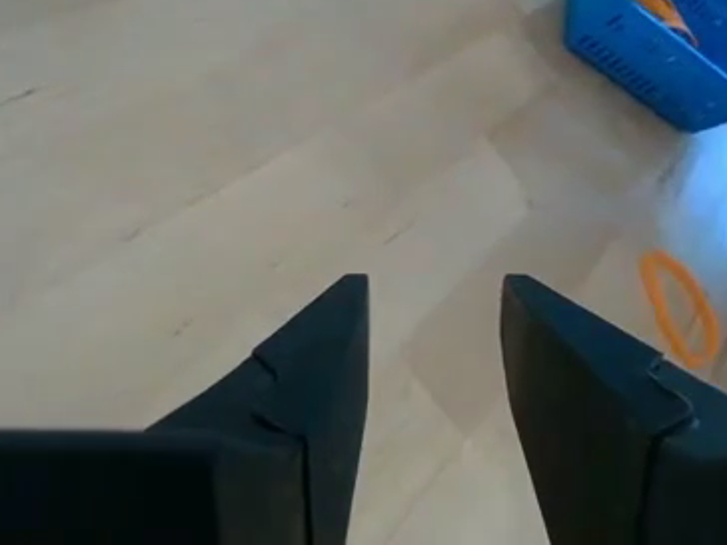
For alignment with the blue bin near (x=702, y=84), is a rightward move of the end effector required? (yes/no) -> yes
